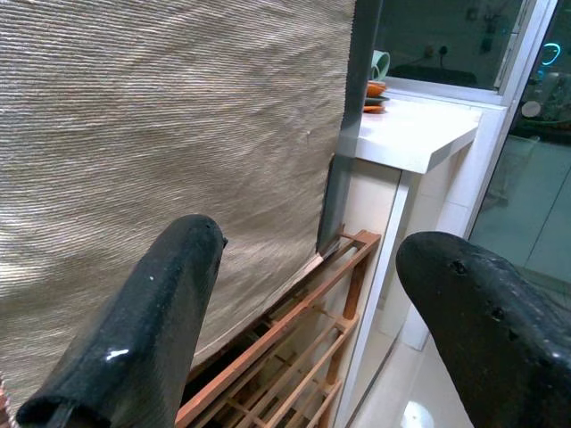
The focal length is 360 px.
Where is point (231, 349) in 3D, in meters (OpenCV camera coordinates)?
(-0.049, 0.128, 0.339)

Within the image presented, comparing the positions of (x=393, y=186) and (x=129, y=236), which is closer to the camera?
(x=129, y=236)

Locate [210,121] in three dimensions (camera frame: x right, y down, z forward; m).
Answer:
(-0.045, -0.055, 0.221)

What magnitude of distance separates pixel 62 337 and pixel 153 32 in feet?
0.538

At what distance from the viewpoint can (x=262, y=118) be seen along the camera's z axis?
0.859 ft

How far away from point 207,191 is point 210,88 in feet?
0.213

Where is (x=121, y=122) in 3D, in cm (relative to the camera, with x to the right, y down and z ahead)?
(-7.9, -4.4, 17.8)

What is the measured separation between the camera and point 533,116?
37.87 inches

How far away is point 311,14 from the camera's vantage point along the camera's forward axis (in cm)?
27.8

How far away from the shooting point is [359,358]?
28.21 inches

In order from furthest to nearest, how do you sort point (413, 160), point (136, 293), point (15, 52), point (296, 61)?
point (413, 160) → point (296, 61) → point (15, 52) → point (136, 293)

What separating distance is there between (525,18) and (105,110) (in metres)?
0.987

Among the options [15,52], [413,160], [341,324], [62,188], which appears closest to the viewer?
[15,52]

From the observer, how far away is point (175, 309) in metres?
0.066

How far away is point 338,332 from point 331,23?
0.521m

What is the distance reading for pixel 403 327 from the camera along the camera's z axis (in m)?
1.053

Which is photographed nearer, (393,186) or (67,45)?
(67,45)

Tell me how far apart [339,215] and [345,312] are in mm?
253

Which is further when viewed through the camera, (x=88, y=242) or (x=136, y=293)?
(x=88, y=242)

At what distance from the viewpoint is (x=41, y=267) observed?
17.1cm

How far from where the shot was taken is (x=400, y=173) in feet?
1.835

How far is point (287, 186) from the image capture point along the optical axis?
0.324m

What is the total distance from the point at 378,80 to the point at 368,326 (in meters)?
0.567
